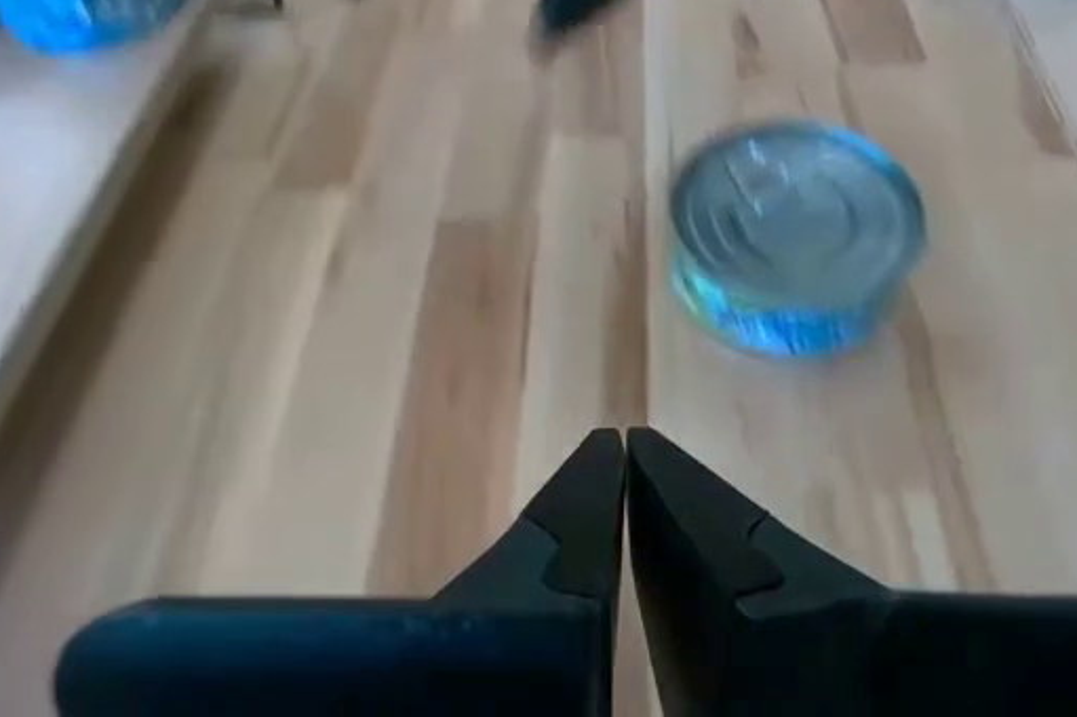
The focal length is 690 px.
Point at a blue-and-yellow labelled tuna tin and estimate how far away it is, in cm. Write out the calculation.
Location: (795, 199)
Edge pixels: (675, 239), (924, 239)
Size in the image = 924 - 675 = 249 px
True size ≈ 8.1 cm
Distance = focal length · true size / size in the image = 690 · 8.1 / 249 = 22.4 cm
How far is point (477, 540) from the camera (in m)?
0.216
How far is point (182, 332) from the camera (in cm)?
26.9
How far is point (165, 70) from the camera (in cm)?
29.1
